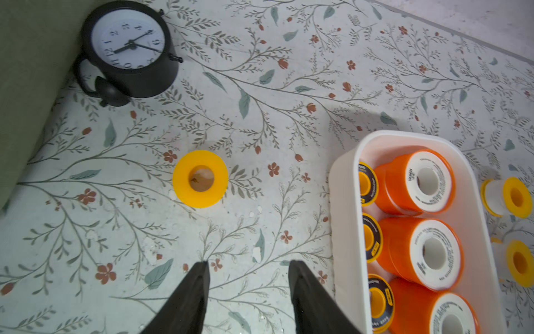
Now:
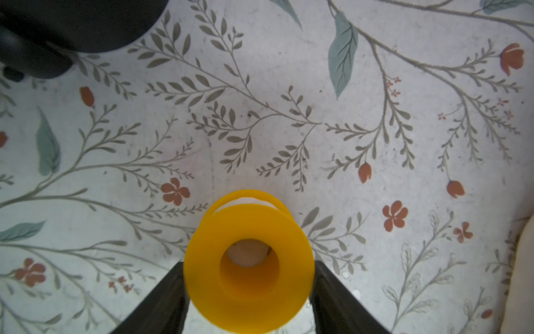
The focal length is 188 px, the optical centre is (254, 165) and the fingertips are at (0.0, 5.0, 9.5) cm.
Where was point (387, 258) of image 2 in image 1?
[272, 189]
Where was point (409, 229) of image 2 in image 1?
[281, 175]
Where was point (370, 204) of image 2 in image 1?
[261, 164]
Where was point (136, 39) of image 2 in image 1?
[158, 94]
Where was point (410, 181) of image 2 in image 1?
[278, 154]
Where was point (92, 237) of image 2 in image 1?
[125, 177]
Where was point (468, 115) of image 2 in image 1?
[298, 128]
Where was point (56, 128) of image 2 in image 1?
[116, 126]
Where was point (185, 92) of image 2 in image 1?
[178, 114]
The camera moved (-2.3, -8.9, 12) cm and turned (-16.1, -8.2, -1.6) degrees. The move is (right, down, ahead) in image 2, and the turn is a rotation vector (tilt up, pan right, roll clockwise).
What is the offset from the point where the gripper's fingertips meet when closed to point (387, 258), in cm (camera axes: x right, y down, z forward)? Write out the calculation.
Same point in image 1: (272, 189)
Lens distortion: small
Without the rotation = (272, 189) rotated by (16.1, 8.2, 1.6) degrees = (300, 137)
Parallax in y = 137 - 258 = -121 px
Pixels from centre = 137 - 165 = -28 px
Depth = (focal length * move down - pixels from centre * move ahead) / parallax = (188 * (-8.9) - (-28) * 12) / (-121) = (-1673.2 - (-336)) / (-121) = -1337.2 / (-121) = 11.1 cm
Right of the camera ≈ 7.9 cm
Down from the camera ≈ 5.1 cm
Offset = (right, down, depth) - fingertips = (7.9, 5.1, 11.1) - (0.0, 5.0, 9.5) = (7.9, 0.1, 1.6) cm
Would the fingertips close on that exact spot? no
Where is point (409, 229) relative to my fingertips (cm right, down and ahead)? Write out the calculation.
Same point in image 1: (281, 175)
Lens distortion: small
Without the rotation = (281, 175) rotated by (16.1, 8.2, 1.6) degrees = (311, 122)
Parallax in y = 122 - 229 = -107 px
Pixels from centre = 122 - 165 = -43 px
Depth = (focal length * move down - pixels from centre * move ahead) / parallax = (188 * (-8.9) - (-43) * 12) / (-107) = (-1673.2 - (-516)) / (-107) = -1157.2 / (-107) = 10.8 cm
Right of the camera ≈ 9.0 cm
Down from the camera ≈ 3.5 cm
Offset = (right, down, depth) - fingertips = (9.0, 3.5, 10.8) - (0.0, 5.0, 9.5) = (9.0, -1.5, 1.3) cm
Would the fingertips close on that exact spot? no
